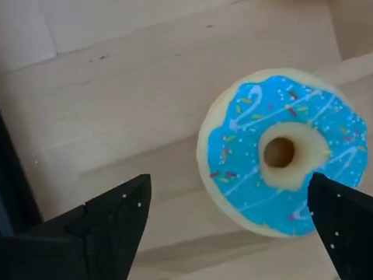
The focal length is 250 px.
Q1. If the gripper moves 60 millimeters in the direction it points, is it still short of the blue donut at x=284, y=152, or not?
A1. no

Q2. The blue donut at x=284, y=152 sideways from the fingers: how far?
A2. right 3.1 centimeters

